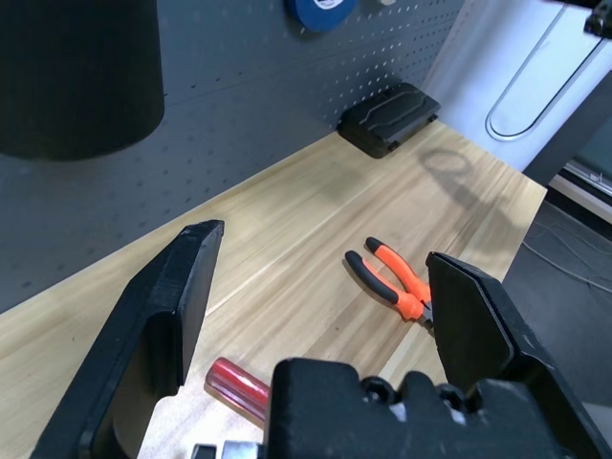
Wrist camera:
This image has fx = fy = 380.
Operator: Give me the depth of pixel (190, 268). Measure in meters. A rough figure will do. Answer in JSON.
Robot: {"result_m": 0.09}
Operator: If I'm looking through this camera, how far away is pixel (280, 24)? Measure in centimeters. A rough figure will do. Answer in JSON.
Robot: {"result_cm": 30}
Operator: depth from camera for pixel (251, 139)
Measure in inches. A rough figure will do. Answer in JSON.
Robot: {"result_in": 15}
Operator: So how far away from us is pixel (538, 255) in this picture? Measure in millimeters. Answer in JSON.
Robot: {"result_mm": 1353}
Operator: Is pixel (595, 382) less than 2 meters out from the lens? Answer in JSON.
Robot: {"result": true}
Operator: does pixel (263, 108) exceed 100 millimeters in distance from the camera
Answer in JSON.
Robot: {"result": true}
